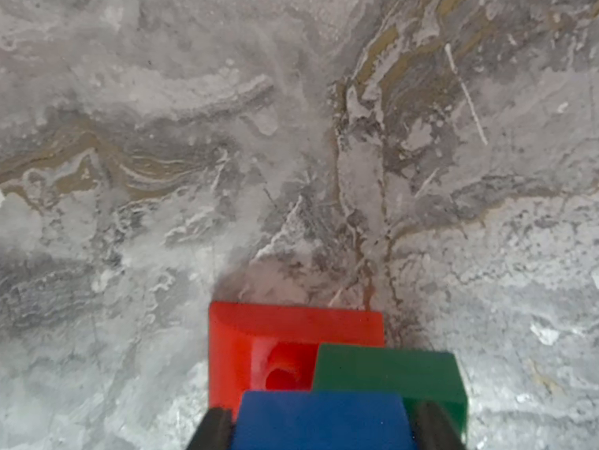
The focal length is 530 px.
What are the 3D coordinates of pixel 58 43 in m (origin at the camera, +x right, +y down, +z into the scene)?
(-0.066, -0.047, 0.144)

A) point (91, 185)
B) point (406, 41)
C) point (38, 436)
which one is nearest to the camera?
point (406, 41)

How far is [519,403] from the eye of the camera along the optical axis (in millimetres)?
150

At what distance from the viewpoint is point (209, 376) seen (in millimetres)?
152

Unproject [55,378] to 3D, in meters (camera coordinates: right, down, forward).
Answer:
(-0.071, 0.040, 0.168)

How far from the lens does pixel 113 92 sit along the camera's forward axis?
145 millimetres

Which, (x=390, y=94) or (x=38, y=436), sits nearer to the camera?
(x=390, y=94)

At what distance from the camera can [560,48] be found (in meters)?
0.13

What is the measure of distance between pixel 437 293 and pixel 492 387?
0.094 ft

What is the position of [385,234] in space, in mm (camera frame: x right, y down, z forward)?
(23, 2, 144)

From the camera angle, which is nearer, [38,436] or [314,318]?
[314,318]

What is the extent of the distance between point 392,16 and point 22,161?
11.0 cm

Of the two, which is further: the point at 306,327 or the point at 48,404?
the point at 48,404

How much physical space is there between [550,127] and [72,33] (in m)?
0.13

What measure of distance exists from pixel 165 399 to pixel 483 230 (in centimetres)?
10.1

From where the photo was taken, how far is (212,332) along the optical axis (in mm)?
150

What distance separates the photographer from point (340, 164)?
0.14m

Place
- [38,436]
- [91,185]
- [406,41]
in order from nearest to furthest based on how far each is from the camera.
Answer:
1. [406,41]
2. [91,185]
3. [38,436]

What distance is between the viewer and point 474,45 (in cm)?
12.9

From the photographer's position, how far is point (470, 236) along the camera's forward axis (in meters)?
0.14

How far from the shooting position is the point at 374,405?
0.09 meters

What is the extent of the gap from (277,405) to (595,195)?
0.317 feet
